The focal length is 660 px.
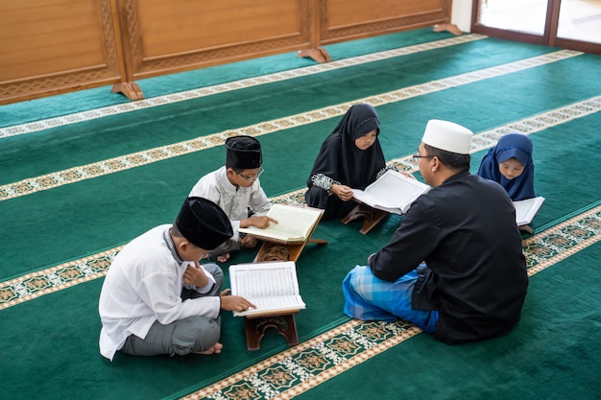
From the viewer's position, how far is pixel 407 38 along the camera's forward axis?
24.9 feet

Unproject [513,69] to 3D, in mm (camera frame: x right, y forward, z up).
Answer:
(2043, 6375, 1255)

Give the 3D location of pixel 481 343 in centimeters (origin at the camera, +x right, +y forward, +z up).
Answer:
(71, 261, -57)

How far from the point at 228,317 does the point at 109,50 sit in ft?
11.6

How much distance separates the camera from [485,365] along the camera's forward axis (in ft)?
8.16

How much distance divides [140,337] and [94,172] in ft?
6.96

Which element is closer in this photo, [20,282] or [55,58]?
[20,282]

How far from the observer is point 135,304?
8.07ft

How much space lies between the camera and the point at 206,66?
6102 mm

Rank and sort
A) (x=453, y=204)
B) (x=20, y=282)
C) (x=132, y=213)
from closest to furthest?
(x=453, y=204)
(x=20, y=282)
(x=132, y=213)

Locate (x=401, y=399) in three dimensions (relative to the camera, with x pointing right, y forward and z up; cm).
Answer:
(36, 233, -70)

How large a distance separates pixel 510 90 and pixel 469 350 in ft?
12.2

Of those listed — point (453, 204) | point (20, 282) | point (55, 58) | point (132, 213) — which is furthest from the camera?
point (55, 58)

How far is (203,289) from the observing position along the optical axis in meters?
2.71

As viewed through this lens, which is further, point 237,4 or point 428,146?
point 237,4

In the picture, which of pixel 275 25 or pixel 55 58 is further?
pixel 275 25

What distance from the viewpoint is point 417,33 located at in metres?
7.85

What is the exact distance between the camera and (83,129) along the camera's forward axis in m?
5.07

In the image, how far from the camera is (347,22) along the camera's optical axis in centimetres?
694

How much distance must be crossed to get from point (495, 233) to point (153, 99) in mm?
3984

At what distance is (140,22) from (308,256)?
3.30 m

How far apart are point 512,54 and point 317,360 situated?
5.29 meters

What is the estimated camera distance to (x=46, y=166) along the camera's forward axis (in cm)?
444
